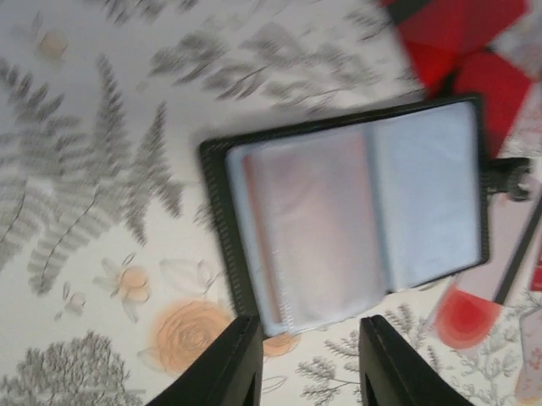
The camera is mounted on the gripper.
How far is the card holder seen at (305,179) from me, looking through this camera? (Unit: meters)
About 0.172 meters.
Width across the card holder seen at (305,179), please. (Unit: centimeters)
I'd put it at 10.1 centimeters.
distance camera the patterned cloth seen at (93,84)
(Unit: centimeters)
14.6 centimeters or so.
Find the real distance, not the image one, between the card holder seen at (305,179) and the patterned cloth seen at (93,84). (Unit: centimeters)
Looks like 9.6 centimeters.
